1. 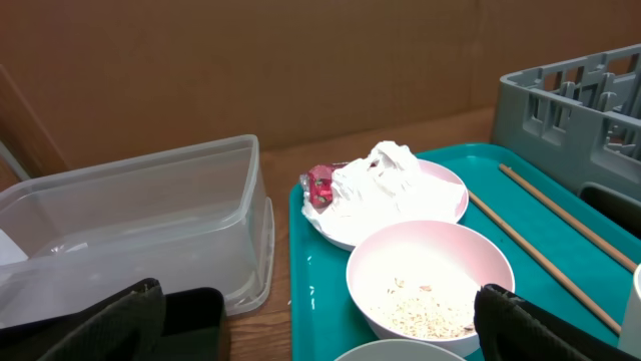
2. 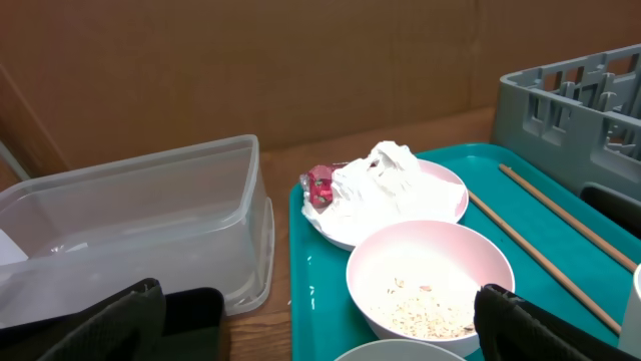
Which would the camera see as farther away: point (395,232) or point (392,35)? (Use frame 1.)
point (392,35)
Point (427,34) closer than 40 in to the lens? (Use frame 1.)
yes
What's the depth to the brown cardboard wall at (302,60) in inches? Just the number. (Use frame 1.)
22
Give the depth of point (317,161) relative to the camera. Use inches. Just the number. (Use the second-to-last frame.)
21
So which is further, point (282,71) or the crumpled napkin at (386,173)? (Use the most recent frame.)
point (282,71)
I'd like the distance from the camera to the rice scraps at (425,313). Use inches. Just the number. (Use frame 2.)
10
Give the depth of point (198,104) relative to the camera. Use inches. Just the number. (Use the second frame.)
23
